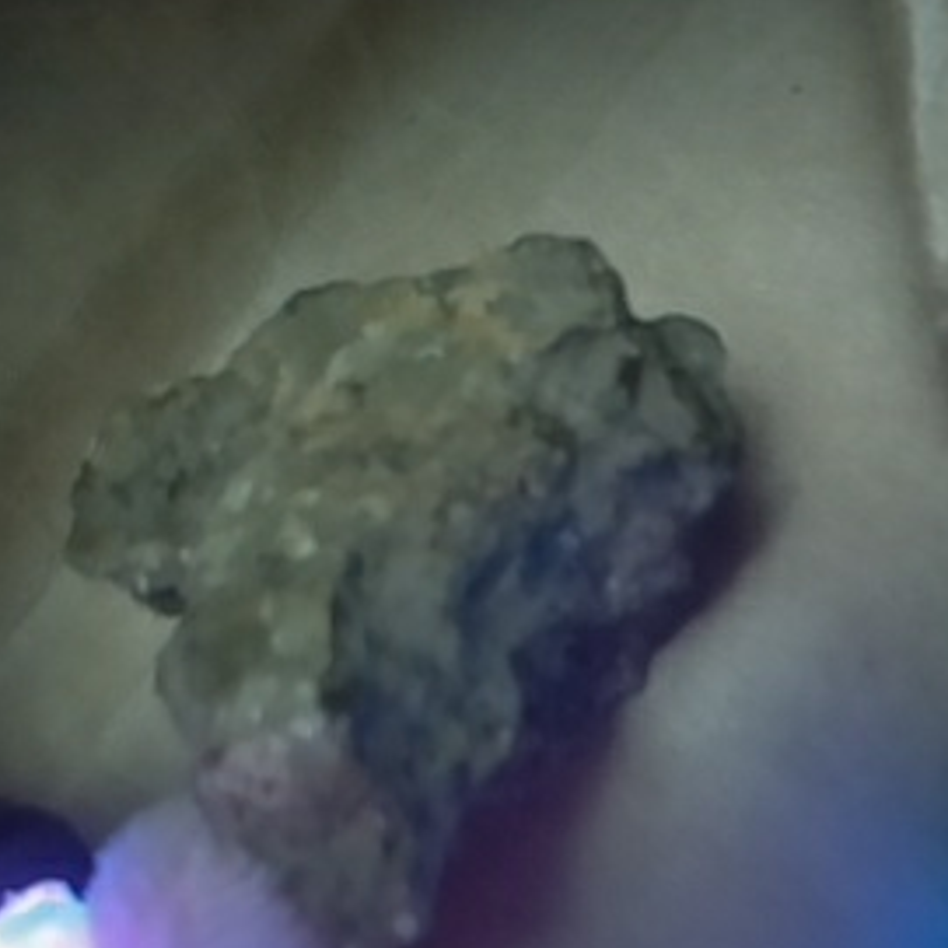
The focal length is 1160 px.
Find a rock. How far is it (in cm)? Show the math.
Location: (421, 526)
Edge pixels: (194, 742), (645, 324)
Apparent size = sqrt((645 - 194)**2 + (742 - 324)**2) = 615 px
Physical size ~ 3.0 cm
Distance = focal length * physical size / apparent size = 1160 * 3.0 / 615 = 5.7 cm
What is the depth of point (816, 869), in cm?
7.5
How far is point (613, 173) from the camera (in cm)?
8.8
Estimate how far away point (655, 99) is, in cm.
8.9
